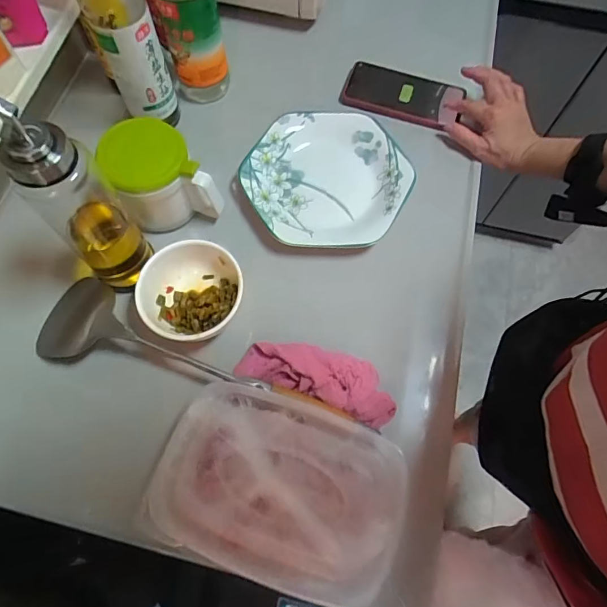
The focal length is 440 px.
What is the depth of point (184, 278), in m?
0.46
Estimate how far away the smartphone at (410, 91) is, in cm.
63.3
